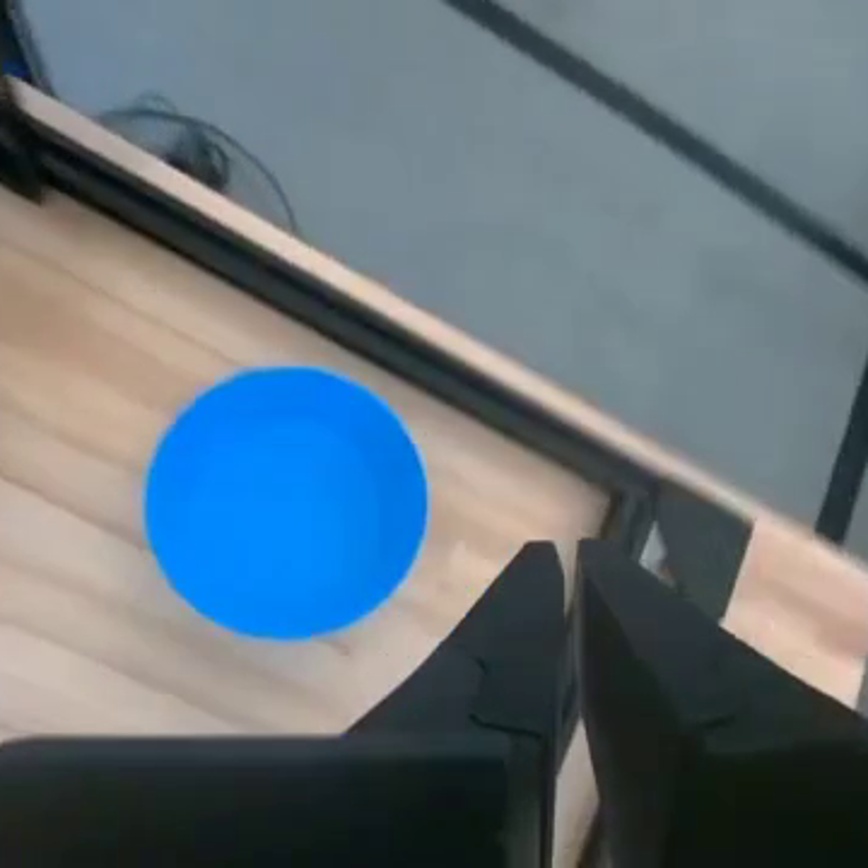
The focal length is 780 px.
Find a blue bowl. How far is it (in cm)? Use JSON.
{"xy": [288, 490], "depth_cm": 37.3}
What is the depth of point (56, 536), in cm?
34.2
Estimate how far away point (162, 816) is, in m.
0.04
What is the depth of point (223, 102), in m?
1.26
